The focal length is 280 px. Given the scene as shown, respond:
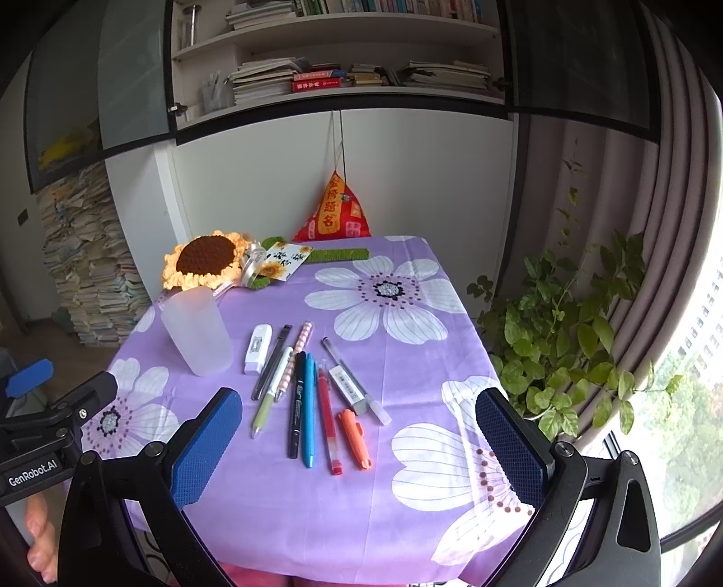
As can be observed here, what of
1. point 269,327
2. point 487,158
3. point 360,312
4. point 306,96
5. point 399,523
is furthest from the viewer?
point 487,158

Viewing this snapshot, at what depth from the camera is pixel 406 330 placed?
371mm

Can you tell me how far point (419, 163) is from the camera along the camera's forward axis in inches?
27.47

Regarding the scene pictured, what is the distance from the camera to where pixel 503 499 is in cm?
17.9

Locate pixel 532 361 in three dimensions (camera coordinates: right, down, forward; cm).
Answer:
(36.6, 11.1, 49.8)

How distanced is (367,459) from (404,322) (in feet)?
0.675

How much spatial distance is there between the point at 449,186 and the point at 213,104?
2.473 feet

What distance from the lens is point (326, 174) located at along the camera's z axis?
0.708m

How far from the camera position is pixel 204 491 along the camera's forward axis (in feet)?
0.640

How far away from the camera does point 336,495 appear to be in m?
0.203

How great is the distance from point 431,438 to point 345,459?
84mm

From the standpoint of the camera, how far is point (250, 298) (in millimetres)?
449

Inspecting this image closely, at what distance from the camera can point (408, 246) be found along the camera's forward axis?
571mm

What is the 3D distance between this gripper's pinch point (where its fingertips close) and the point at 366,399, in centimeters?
15.6

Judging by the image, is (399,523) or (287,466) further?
(287,466)

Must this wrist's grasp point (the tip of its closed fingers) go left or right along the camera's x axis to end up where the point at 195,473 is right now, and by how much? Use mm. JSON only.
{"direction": "left", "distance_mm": 53}

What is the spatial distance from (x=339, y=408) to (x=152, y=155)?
0.832m

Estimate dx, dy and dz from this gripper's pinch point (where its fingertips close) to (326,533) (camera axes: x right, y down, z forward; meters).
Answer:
(-0.028, 0.149, 0.044)

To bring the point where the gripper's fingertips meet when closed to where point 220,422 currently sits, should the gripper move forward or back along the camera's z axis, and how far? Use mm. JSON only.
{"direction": "back", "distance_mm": 40}

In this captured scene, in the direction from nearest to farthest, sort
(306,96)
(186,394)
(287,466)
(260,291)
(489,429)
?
(489,429)
(287,466)
(186,394)
(260,291)
(306,96)

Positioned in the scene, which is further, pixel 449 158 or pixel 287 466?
pixel 449 158

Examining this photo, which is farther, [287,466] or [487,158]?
[487,158]

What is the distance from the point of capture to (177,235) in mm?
716

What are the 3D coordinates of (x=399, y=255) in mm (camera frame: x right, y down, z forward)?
(79, -104, 541)

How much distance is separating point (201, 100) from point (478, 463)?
1059mm

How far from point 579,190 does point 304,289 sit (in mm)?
712

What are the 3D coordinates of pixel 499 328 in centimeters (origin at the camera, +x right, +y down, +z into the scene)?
(33.9, 5.0, 61.3)
